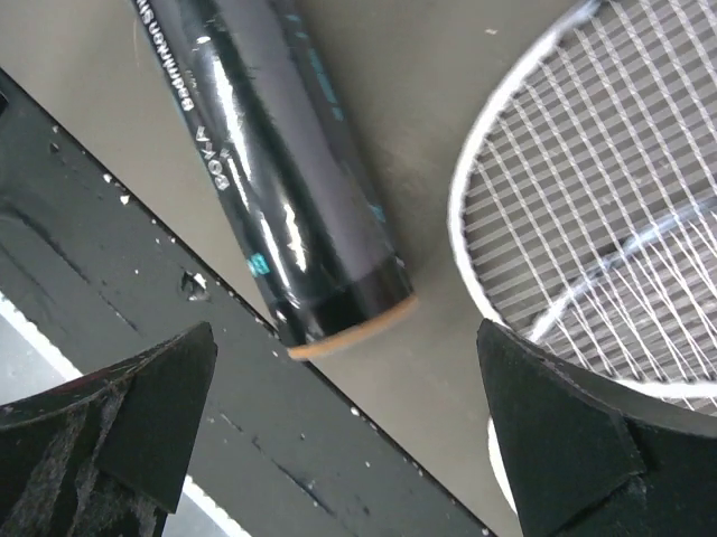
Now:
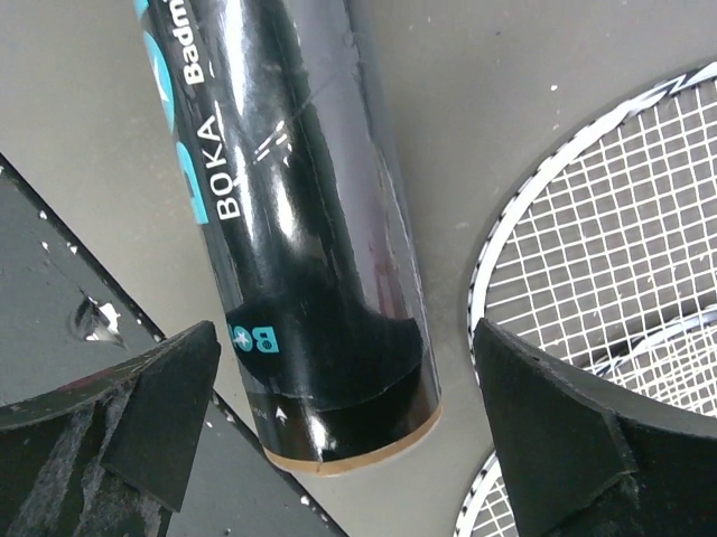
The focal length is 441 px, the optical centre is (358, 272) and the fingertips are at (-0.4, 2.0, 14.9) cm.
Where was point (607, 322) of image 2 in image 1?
[590, 228]
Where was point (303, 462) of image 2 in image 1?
[300, 347]
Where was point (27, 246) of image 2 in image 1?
[148, 243]
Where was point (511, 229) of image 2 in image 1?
[475, 161]
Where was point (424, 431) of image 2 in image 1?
[392, 313]
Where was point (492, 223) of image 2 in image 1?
[455, 158]
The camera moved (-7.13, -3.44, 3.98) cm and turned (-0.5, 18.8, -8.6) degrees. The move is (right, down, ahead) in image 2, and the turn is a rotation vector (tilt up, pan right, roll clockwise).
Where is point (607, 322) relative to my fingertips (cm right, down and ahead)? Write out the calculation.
In image 1: (590, 228)
Lens distortion: small
Corrected for the turn = (590, 228) rotated by (0.5, -18.8, 8.6) degrees = (432, 250)
Shift in x = 432 - 607 = -175 px
Pixels from centre = 432 - 358 = 74 px
Depth = (focal length × move right - pixels from centre × move ahead) / shift = (441 × (-7.13) - 74 × 3.98) / (-175) = (-3144.33 - 294.52) / (-175) = -3438.85 / (-175) = 19.7 cm
Right of the camera ≈ 11.3 cm
Down from the camera ≈ 2.3 cm
From the fingertips = (right, down, depth) - fingertips = (11.3, 2.3, 19.7) - (-0.4, 2.0, 14.9) = (11.7, 0.3, 4.8) cm
Between the fingers? no
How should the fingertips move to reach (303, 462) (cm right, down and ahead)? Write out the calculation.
In image 1: (300, 347)
Lens distortion: small
Corrected for the turn = (300, 347) rotated by (0.5, -18.8, 8.6) degrees = (129, 329)
Shift in x = 129 - 303 = -174 px
Pixels from centre = 129 - 358 = -229 px
Depth = (focal length × move right - pixels from centre × move ahead) / shift = (441 × (-7.13) - (-229) × 3.98) / (-174) = (-3144.33 - (-911.42)) / (-174) = -2232.91 / (-174) = 12.8 cm
Right of the camera = (x - centre x) × depth / focal length = (303 - 358) × 12.8 / 441 = -1.6 cm
Down from the camera = (y - centre y) × depth / focal length = (462 - 272) × 12.8 / 441 = 5.5 cm
From the fingertips = (right, down, depth) - fingertips = (-1.6, 5.5, 12.8) - (-0.4, 2.0, 14.9) = (-1.2, 3.5, -2.1) cm
Between the fingers? maybe
